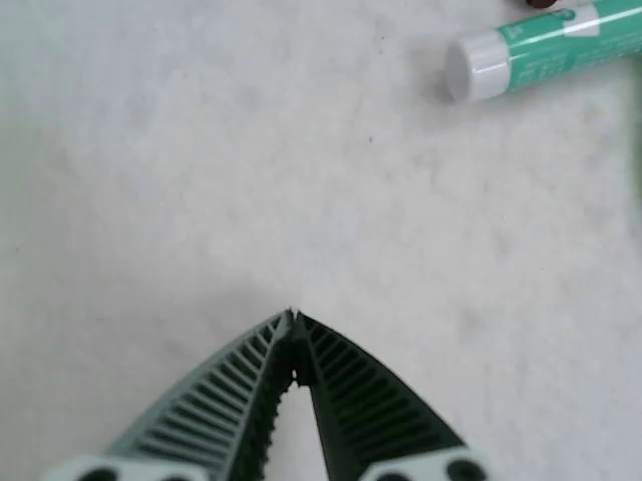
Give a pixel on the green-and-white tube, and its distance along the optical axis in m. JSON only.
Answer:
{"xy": [541, 45], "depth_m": 0.132}

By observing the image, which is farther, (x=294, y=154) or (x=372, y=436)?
(x=294, y=154)

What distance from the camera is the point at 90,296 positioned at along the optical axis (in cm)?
14.8

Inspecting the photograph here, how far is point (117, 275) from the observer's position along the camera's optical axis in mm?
148

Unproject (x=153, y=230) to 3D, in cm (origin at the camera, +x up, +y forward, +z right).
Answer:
(0.2, 14.9, -5.1)

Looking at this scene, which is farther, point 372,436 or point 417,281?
point 417,281

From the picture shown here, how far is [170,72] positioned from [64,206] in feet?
0.185

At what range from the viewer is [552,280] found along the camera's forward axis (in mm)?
152

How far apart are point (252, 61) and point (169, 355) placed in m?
0.101

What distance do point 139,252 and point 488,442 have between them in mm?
130

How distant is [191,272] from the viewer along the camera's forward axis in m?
0.147

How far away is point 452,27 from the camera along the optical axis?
15.2cm

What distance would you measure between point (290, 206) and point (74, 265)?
0.073 m

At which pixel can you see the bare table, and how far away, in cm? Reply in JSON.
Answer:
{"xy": [200, 151], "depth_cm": 15.0}

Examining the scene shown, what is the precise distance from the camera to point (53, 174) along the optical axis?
0.151 meters

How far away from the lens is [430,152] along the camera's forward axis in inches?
5.90

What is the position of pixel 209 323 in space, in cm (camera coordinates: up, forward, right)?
(-2.8, 14.9, -3.3)

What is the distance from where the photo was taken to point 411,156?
15.0 cm
